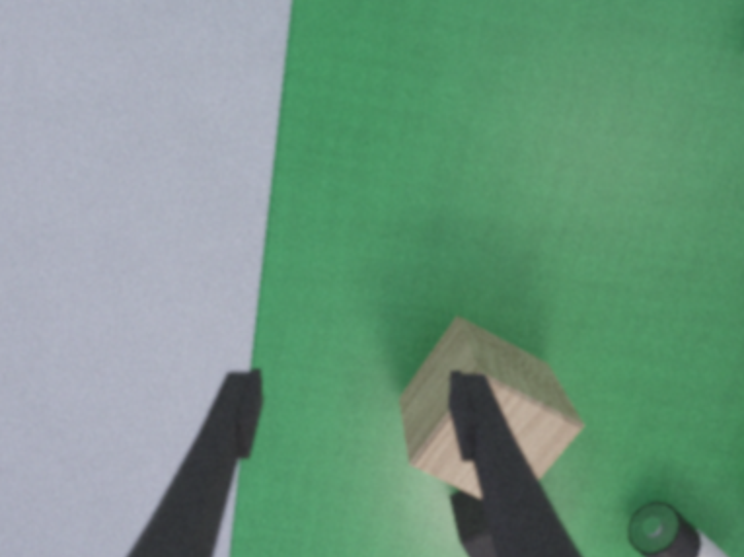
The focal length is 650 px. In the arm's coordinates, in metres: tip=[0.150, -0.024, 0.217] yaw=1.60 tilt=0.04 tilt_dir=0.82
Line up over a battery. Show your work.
Battery: pixel (686, 556)
Where the gripper would land: (346, 172)
Gap right in the picture ≈ 0.149 m
Gap up in the picture ≈ -0.166 m
Picture right, in the arm's axes = (cos(yaw), sin(yaw)) = (cos(1.60), sin(1.60)) = (-0.029, 1.000)
Picture up, in the arm's axes = (-sin(yaw), cos(yaw)) = (-1.000, -0.029)
Move = gap right × picture right + gap up × picture up = 0.149 × (-0.029, 1.000) + (-0.166) × (-1.000, -0.029) = (0.162, 0.154) m
Target = tip + move = (0.150, -0.024) + (0.162, 0.154) = (0.312, 0.130) m
Length of the move = √(0.162² + 0.154²) = 0.224 m
Lined up before moving (within 0.02 m)? 0.224 ≥ 0.02, so no
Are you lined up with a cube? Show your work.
Cube: pixel (515, 388)
Where the gripper would land: (346, 172)
Gap right in the picture ≈ 0.060 m
Gap up in the picture ≈ -0.068 m
Picture right, in the arm's axes = (cos(yaw), sin(yaw)) = (cos(1.60), sin(1.60)) = (-0.029, 1.000)
Picture up, in the arm's axes = (-sin(yaw), cos(yaw)) = (-1.000, -0.029)
Move = gap right × picture right + gap up × picture up = 0.060 × (-0.029, 1.000) + (-0.068) × (-1.000, -0.029) = (0.066, 0.062) m
Target = tip + move = (0.150, -0.024) + (0.066, 0.062) = (0.216, 0.038) m
Length of the move = √(0.066² + 0.062²) = 0.091 m
Lined up (within 0.02 m)? 0.091 ≥ 0.02, so no
